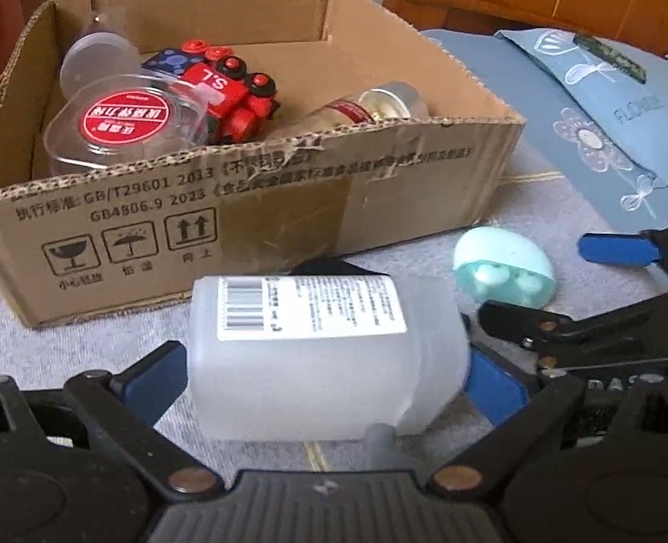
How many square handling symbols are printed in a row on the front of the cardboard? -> There are three square handling symbols.
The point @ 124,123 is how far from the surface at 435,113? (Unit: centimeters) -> 18.1
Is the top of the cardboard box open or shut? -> Open
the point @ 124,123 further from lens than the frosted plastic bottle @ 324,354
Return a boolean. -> True
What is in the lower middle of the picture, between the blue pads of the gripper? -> It is a whitish, translucent plastic container with a printed label.
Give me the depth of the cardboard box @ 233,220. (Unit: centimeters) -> 17.3
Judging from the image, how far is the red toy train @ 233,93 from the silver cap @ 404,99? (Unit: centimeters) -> 9.4
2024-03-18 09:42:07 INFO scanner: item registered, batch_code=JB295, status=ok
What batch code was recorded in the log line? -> JB295
